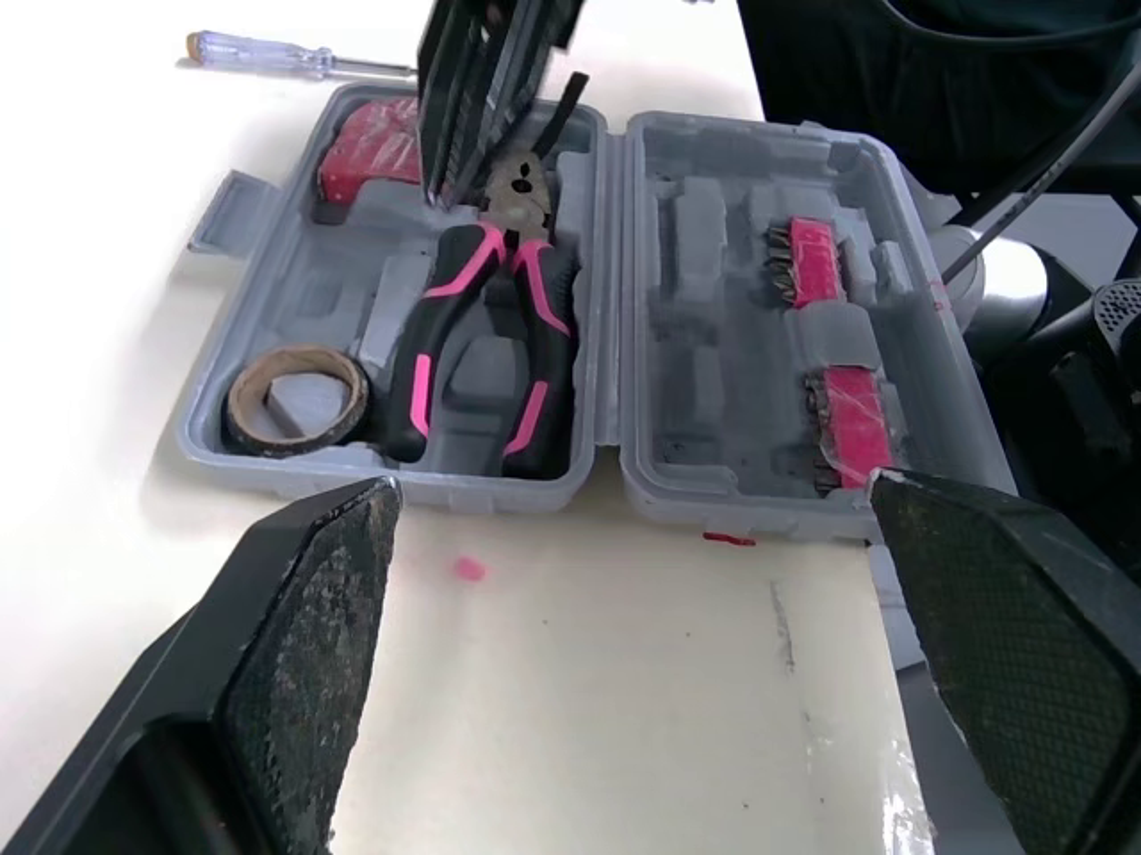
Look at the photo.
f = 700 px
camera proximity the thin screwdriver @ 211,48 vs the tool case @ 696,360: The tool case
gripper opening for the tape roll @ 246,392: 0.042 m
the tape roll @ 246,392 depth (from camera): 0.216 m
